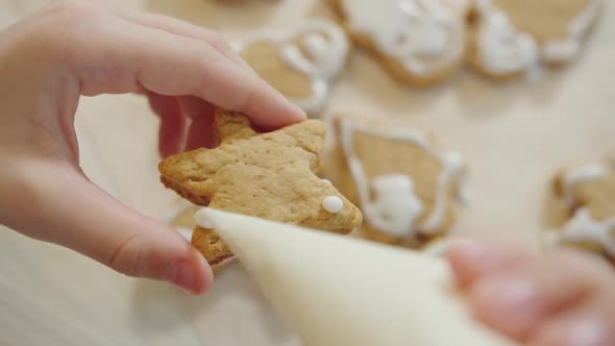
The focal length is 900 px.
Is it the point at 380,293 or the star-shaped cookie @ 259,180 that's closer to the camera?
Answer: The point at 380,293
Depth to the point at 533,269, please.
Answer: About 198 millimeters
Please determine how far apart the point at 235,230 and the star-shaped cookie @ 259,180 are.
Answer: About 45 millimeters
